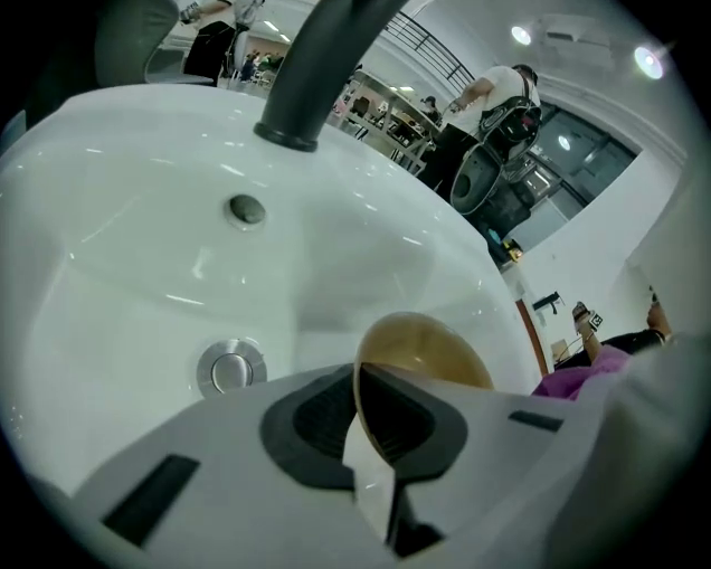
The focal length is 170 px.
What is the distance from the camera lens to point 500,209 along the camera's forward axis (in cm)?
131.2

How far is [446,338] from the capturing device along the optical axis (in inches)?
5.17

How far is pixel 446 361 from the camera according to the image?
0.134 metres

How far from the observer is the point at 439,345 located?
0.133 metres

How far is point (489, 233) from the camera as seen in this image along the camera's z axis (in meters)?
1.368

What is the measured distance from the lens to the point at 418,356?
0.134 m
